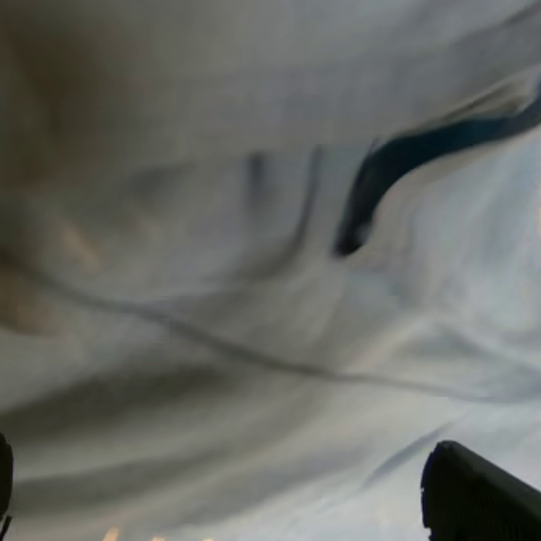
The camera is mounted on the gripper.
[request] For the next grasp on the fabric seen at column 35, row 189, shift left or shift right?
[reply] left
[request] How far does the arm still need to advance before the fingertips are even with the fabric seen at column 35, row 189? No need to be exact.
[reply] around 4 cm
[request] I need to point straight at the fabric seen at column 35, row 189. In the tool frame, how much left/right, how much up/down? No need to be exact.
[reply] left by 4 cm, then up by 4 cm
